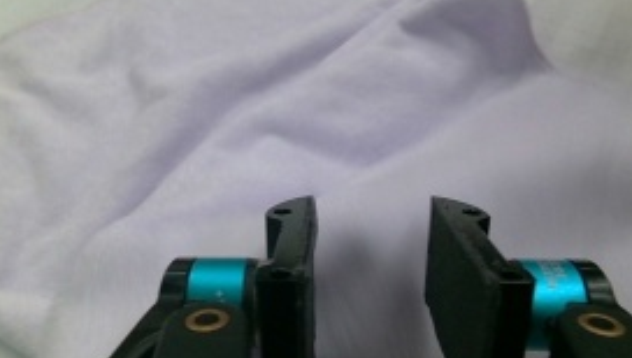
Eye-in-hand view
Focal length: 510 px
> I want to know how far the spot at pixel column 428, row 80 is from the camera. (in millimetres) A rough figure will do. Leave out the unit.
303
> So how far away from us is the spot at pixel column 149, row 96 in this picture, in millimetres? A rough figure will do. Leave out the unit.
319
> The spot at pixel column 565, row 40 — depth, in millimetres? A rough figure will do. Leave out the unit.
354
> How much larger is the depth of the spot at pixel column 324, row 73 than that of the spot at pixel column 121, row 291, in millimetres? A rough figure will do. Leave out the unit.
95
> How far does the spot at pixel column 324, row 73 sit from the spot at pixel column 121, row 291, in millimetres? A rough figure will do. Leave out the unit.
174
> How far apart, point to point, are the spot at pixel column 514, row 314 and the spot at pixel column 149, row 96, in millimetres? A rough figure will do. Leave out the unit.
287
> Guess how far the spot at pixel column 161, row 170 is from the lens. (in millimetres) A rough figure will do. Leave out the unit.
279
